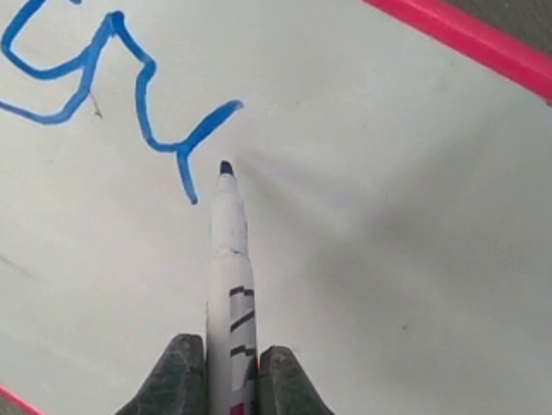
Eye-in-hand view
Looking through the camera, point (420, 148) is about 17 cm away.
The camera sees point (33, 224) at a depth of 26 cm.
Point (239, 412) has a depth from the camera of 11 cm.
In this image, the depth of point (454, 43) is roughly 15 cm.
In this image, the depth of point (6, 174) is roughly 25 cm.
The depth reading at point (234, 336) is 13 cm.
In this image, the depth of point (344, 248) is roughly 20 cm.
